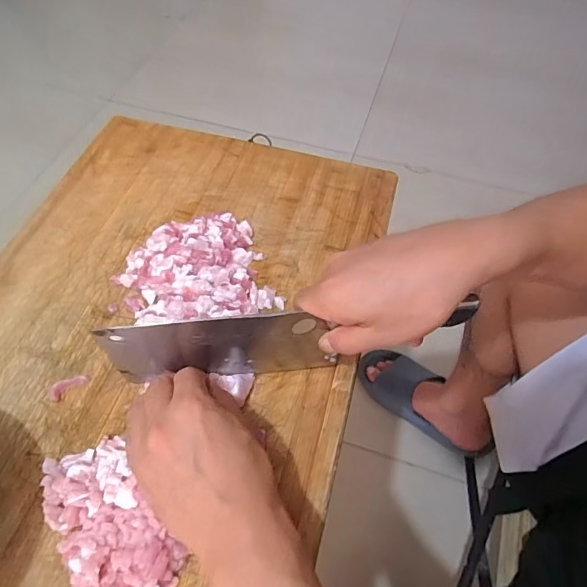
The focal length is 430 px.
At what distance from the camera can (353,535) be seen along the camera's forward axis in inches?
28.62

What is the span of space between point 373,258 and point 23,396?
32.3cm

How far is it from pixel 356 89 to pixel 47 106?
1.030 m

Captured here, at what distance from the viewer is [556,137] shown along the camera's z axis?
4.563ft

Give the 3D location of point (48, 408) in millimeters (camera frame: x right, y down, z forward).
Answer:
(-211, 99, 369)

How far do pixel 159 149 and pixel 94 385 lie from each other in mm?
315

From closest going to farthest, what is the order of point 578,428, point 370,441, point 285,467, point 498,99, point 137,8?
1. point 285,467
2. point 578,428
3. point 370,441
4. point 498,99
5. point 137,8

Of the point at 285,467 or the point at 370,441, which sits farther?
the point at 370,441

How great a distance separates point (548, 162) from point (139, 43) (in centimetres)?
145.6

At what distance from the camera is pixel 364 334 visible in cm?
29.5

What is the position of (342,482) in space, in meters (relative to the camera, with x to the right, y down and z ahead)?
(0.089, 0.341, 0.774)

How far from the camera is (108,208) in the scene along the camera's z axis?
0.494 m

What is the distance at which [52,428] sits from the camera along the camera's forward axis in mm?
361

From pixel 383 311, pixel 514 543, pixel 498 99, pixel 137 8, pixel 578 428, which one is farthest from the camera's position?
pixel 137 8

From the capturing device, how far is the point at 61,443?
35.4 cm

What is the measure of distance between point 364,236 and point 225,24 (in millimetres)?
1395

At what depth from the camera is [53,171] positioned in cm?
123.4

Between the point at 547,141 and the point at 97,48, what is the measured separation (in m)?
1.582

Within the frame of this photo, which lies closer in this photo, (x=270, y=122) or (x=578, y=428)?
(x=578, y=428)

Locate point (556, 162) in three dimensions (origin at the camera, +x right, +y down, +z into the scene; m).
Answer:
(0.856, -0.424, 1.392)

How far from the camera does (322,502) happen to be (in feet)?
1.094

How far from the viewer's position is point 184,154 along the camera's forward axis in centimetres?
54.5

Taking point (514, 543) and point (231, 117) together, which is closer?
point (514, 543)
